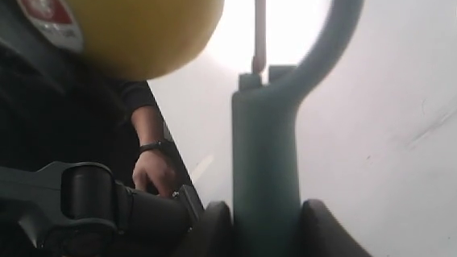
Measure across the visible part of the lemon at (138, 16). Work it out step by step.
True size ≈ 5.1 cm
Edges: (25, 16), (221, 16)
Size in pixels = 221 - 25 = 196 px
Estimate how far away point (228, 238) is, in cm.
10.8
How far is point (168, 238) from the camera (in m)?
0.47
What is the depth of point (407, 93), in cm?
36.1
